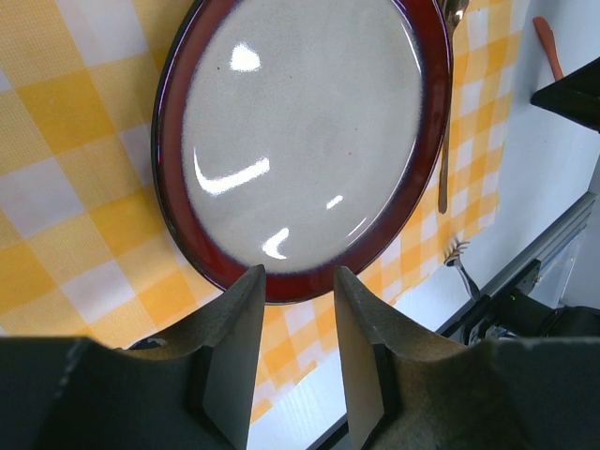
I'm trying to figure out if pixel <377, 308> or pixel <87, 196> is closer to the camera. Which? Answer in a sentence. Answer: Pretty sure it's pixel <377, 308>.
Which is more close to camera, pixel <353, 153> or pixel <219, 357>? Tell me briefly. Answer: Pixel <219, 357>, by the look of it.
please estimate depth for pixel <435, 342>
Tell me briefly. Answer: 7.4 centimetres.
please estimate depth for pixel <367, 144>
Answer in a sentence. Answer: It's about 23.6 centimetres away.
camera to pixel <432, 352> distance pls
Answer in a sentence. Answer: Pixel <432, 352> sits about 6.5 centimetres away.
